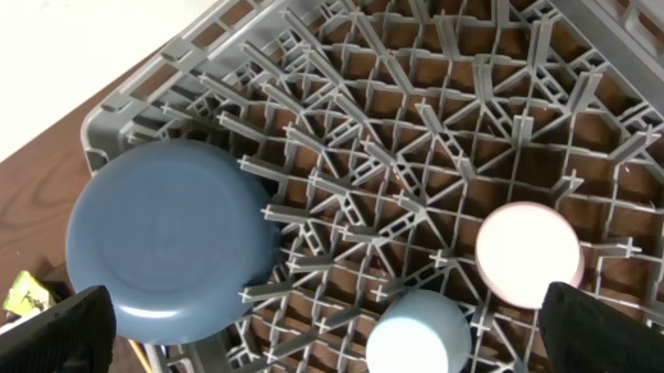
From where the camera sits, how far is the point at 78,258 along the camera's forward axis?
0.357 m

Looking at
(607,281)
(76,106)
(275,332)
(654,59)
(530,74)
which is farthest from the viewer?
(76,106)

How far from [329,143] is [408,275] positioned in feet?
0.512

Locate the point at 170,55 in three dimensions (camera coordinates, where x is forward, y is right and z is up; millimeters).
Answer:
(442, -175, 142)

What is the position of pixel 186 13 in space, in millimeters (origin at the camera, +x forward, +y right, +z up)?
(515, -185, 220)

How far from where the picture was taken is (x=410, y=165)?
398mm

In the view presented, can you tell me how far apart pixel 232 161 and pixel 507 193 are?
257mm

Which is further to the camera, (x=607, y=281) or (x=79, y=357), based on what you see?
(x=607, y=281)

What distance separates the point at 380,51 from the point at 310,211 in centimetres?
17.5

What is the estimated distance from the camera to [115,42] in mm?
523

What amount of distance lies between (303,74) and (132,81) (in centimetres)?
18.6

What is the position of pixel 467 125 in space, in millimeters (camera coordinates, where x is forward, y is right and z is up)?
(390, 128, 58)

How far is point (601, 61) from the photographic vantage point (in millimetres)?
350

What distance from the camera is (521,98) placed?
14.30 inches

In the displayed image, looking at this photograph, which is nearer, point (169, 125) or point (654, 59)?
point (654, 59)

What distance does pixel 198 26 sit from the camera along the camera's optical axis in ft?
1.370

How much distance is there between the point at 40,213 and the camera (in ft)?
2.021

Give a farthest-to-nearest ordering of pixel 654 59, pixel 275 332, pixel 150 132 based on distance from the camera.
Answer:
1. pixel 150 132
2. pixel 275 332
3. pixel 654 59

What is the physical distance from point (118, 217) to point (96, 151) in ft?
0.462

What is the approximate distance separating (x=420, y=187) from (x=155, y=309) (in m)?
0.257

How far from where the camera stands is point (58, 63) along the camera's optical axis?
520 mm

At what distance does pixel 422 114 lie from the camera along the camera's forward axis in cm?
35.1

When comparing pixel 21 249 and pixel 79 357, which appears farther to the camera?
pixel 21 249
